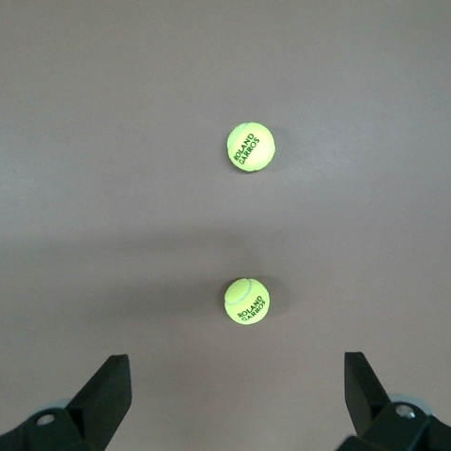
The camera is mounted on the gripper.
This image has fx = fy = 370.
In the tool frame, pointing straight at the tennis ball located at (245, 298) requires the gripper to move down.
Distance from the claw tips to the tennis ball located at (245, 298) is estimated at 35.5 centimeters.
